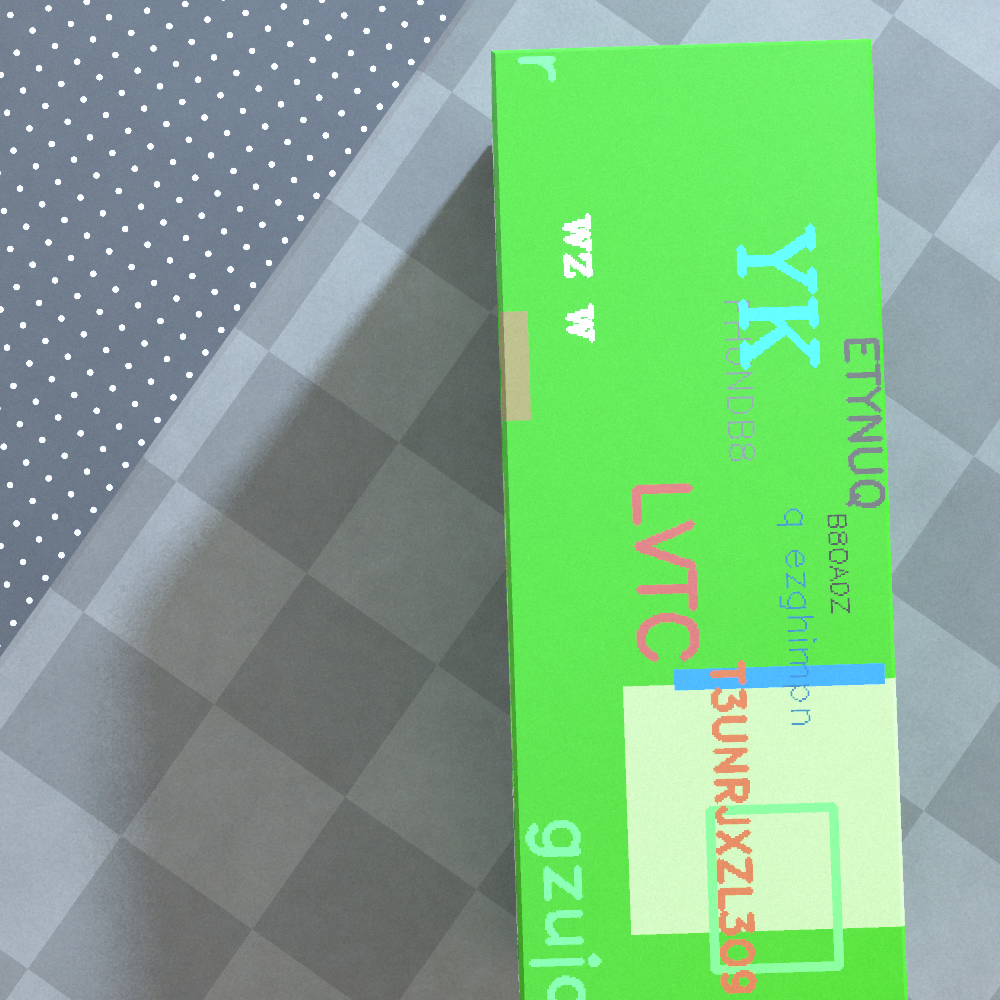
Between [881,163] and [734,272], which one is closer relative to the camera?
[734,272]

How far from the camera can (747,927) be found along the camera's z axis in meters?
0.308

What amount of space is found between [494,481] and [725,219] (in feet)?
0.309

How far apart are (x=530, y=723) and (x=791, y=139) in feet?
0.392

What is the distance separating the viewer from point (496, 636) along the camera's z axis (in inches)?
14.94

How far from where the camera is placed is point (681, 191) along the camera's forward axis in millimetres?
312

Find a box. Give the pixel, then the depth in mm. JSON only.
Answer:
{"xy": [697, 523], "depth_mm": 310}

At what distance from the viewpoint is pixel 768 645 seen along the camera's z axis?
1.016ft

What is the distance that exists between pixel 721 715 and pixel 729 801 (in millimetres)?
16

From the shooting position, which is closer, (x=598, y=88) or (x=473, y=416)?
(x=598, y=88)

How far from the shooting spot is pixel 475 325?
1.251 ft

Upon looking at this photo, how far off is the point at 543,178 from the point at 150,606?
13.9 cm

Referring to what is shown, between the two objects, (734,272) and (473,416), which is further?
(473,416)

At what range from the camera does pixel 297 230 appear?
100.1cm

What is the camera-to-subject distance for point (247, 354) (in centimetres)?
38.1

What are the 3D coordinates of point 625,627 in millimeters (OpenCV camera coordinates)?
(23, 24, 310)

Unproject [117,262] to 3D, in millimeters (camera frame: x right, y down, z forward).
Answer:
(-229, -142, 1001)

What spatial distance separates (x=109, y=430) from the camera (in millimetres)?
998
